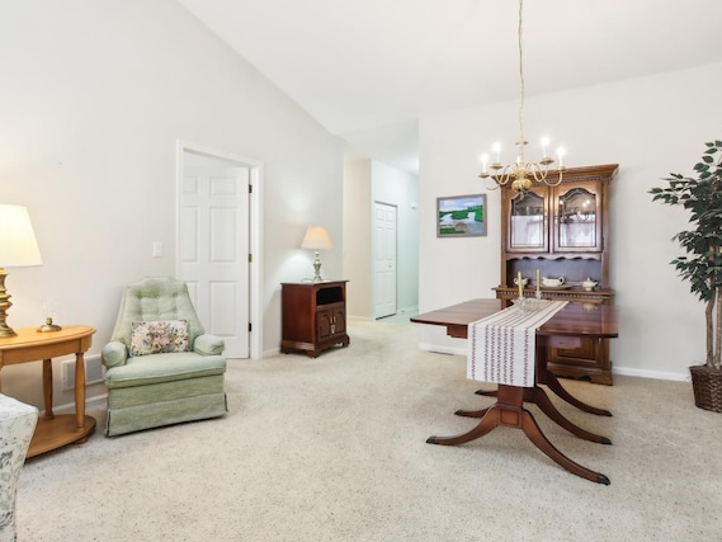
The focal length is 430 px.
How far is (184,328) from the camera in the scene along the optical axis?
119 inches

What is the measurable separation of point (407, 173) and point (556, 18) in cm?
478

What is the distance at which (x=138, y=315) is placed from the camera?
3.00m

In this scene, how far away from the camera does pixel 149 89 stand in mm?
3291

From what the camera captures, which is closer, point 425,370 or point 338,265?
point 425,370

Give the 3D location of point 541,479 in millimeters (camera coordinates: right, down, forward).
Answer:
(841, 972, 2023)

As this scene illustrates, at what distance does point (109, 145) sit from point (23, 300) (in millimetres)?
1193

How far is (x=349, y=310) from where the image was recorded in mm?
7096

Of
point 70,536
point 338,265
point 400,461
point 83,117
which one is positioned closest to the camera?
point 70,536

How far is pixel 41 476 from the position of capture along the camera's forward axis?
202 centimetres

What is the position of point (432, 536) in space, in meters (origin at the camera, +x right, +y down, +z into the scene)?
(0.26, 0.99, 1.61)

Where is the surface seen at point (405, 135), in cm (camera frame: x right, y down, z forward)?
(55, -170, 538)

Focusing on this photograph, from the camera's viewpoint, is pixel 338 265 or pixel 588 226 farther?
pixel 338 265

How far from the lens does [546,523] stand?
1.69 m

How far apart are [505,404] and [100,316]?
9.02 ft

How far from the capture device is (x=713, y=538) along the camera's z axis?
5.27 ft

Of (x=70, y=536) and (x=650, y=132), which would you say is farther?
(x=650, y=132)

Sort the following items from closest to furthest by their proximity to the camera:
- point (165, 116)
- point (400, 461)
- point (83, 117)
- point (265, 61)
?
point (400, 461), point (83, 117), point (165, 116), point (265, 61)

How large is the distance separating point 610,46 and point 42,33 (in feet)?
13.2

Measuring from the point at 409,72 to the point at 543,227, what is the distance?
6.16ft

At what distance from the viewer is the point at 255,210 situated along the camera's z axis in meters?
4.32

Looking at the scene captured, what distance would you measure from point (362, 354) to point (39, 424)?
9.25ft

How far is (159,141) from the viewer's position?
3366mm
